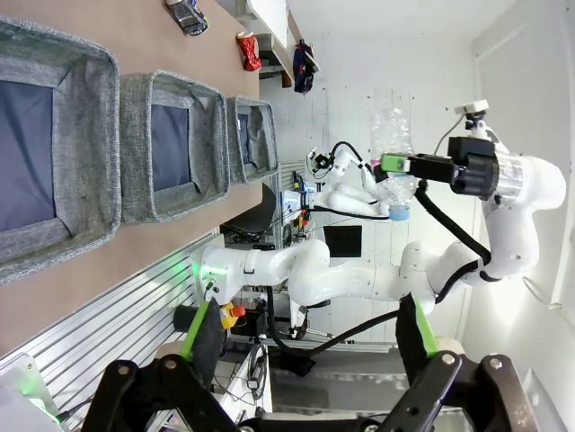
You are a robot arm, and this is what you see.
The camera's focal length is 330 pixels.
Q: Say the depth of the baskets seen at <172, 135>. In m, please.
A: about 0.58 m
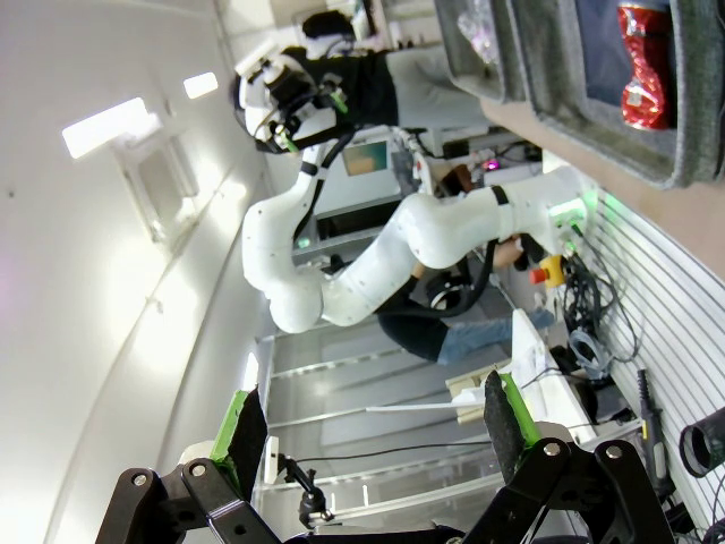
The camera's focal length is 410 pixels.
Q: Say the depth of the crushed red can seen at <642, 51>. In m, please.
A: about 0.26 m
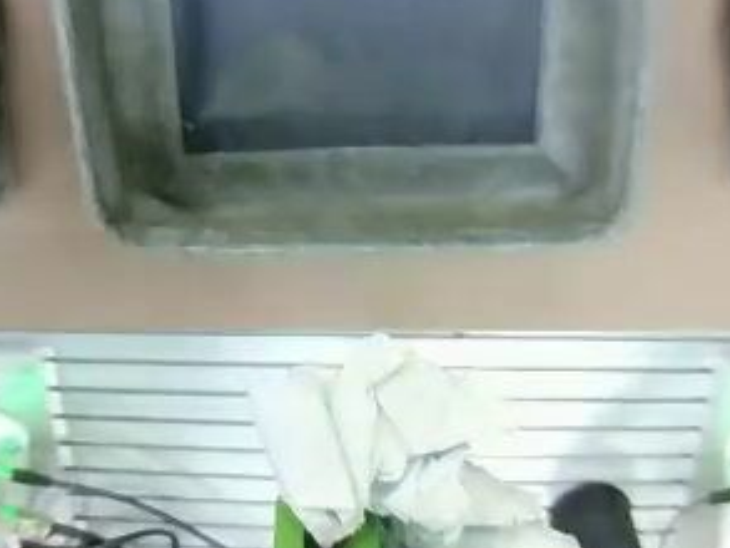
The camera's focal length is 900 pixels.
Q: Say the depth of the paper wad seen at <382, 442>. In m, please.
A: about 0.14 m
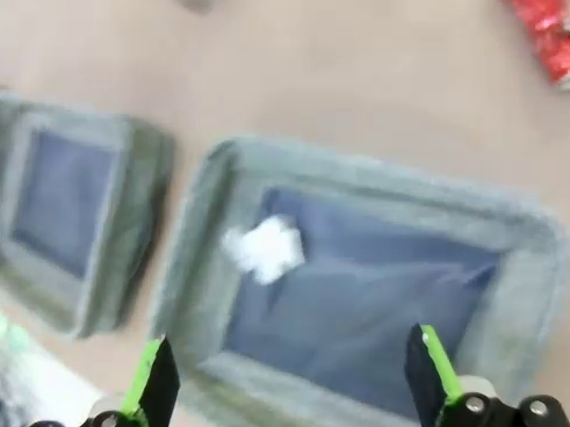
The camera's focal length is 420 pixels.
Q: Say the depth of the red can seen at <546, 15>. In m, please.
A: about 0.27 m
